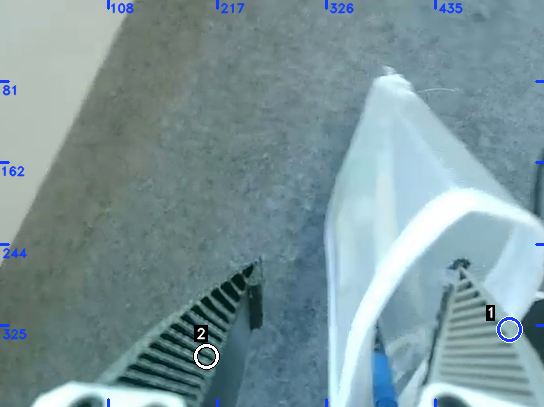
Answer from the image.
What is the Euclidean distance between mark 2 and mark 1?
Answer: 0.065 m
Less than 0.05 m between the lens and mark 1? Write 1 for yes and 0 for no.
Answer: 0
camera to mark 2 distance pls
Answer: 0.093 m
